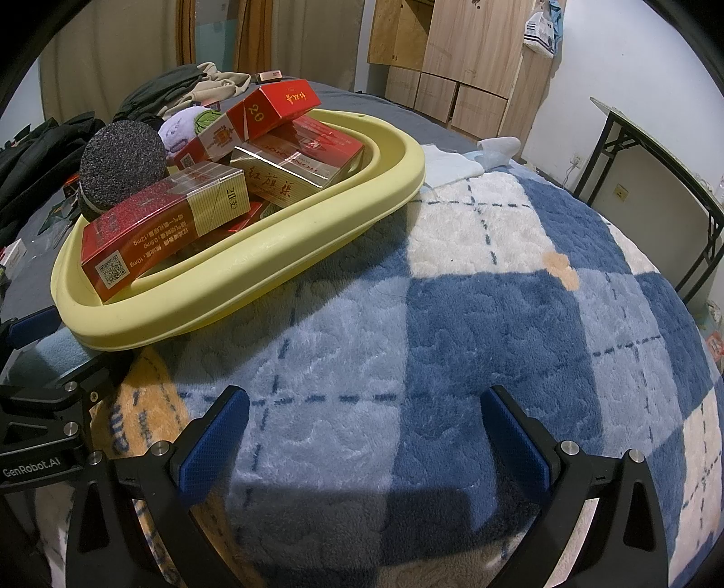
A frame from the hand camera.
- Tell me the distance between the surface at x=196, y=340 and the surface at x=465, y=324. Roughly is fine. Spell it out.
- five inches
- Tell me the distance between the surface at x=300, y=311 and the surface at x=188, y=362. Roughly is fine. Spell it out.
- two inches
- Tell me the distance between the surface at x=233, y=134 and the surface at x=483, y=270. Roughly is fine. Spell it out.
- six inches
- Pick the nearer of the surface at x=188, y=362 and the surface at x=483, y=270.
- the surface at x=188, y=362
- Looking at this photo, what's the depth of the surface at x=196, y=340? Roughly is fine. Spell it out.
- four inches
